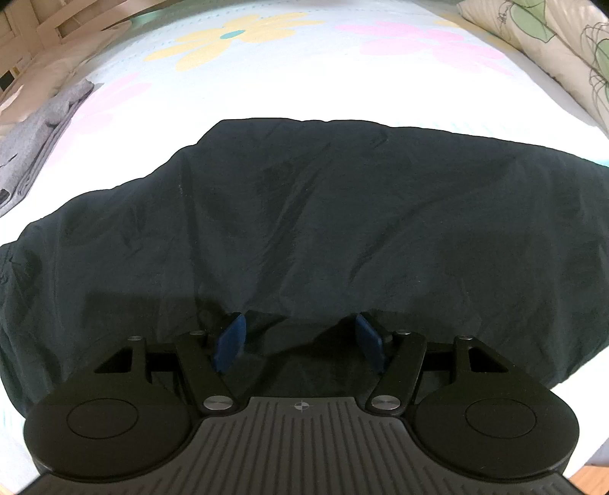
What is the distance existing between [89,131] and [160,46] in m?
0.311

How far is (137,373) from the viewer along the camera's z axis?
0.220 ft

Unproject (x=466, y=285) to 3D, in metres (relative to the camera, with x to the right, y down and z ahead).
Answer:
(0.102, 0.021, 0.155)

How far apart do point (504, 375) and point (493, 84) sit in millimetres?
409

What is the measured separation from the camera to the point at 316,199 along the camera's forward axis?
7.23 inches

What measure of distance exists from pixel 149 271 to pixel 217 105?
8.14 inches

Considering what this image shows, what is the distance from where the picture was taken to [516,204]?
0.180 metres

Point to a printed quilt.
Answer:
(552, 50)

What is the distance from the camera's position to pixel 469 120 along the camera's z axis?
24.2 cm

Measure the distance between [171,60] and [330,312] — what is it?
50.3 centimetres

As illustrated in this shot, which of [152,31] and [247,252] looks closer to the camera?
[247,252]

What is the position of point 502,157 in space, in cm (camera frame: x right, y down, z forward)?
(18.0, -8.3, 20.0)

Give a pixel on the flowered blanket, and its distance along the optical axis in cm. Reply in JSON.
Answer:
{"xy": [267, 76], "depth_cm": 30.3}

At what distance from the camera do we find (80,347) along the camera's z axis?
143mm

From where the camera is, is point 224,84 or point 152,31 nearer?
point 224,84

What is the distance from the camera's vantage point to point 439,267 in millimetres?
161

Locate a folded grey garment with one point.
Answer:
(34, 130)

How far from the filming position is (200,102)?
0.948 feet

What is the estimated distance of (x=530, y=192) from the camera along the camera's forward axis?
0.607ft

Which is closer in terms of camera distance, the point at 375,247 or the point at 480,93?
the point at 375,247
